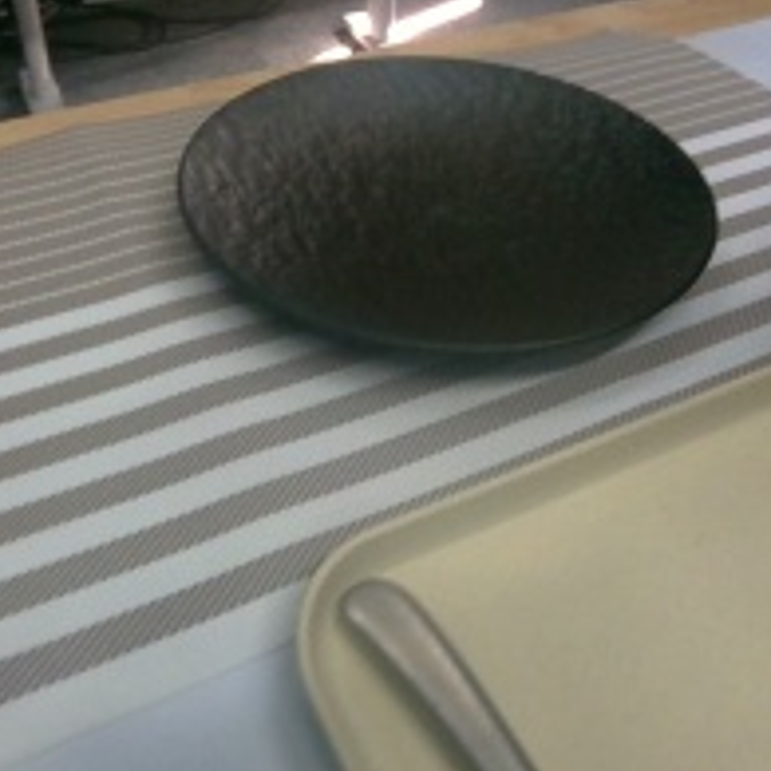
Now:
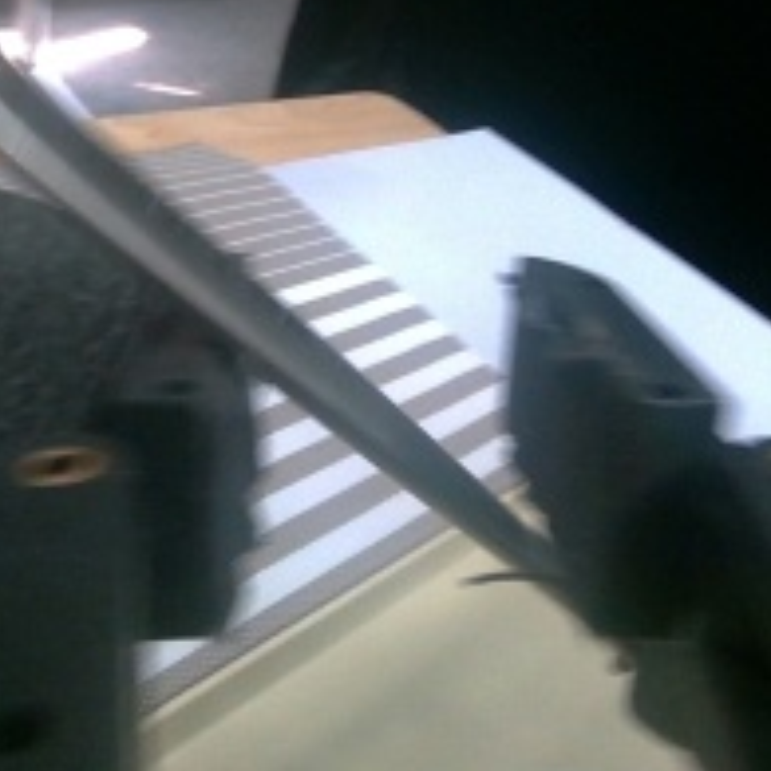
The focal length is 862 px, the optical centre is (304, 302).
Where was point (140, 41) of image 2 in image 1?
[480, 5]
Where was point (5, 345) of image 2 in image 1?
[493, 172]
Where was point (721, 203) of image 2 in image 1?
out of view
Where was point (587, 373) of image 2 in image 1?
on the gripper
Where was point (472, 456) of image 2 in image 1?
out of view
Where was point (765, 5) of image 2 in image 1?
out of view
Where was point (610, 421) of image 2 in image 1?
on the gripper
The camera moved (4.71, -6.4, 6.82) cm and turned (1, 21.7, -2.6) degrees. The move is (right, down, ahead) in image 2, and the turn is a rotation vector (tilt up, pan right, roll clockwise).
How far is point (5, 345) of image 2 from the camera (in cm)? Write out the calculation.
Same point in image 1: (493, 172)
Lens distortion: small
With the camera's turn undone = (493, 172) rotated by (-1, -21.7, 2.6) degrees = (168, 190)
Parallax in x = 168 − 5 = 163 px
Pixels from centre = 168 − 304 = -136 px
Depth = (focal length × move right − pixels from centre × move ahead) ÷ parallax = (862 × 4.71 − (-136) × 6.82) ÷ 163 = (4060.02 − (-927.52)) ÷ 163 = 4987.54 ÷ 163 = 30.6 cm
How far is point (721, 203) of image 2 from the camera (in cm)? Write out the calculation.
Same point in image 1: out of view, so can't triangulate
Depth by eye ≈ 110.3 cm
